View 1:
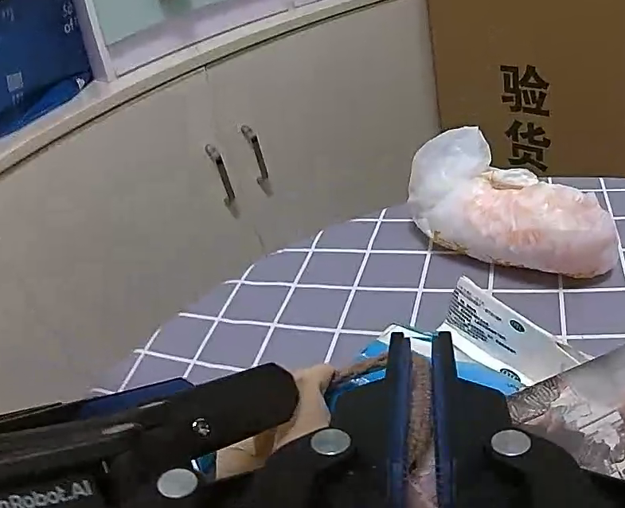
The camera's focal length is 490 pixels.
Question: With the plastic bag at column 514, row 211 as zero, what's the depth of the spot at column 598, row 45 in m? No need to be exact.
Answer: The spot at column 598, row 45 is farther by 0.44 m.

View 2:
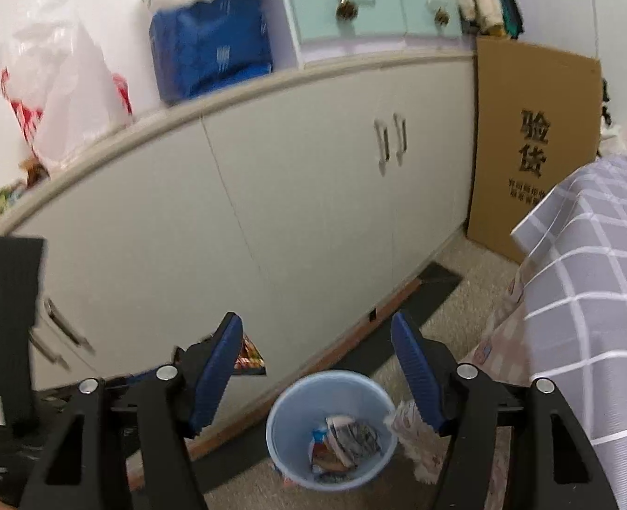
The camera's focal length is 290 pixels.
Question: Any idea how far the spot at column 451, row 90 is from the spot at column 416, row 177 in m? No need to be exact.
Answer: They're about 0.31 m apart.

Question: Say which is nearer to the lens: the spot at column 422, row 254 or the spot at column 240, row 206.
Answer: Closer: the spot at column 240, row 206

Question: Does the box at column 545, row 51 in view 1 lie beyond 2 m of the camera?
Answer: No

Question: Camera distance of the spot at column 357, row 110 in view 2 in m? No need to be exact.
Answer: That's 0.51 m.

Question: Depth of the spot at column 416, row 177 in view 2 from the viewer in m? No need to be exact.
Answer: 0.73 m, roughly.

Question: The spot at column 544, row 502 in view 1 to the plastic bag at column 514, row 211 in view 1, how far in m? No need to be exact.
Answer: Somewhere around 0.19 m.

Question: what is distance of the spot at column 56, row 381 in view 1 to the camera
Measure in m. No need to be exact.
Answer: I'd say 0.68 m.

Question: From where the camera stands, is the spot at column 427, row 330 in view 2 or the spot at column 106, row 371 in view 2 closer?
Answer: Looks like the spot at column 106, row 371 in view 2.

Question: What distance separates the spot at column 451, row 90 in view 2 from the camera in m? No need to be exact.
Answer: Its depth is about 0.67 m.

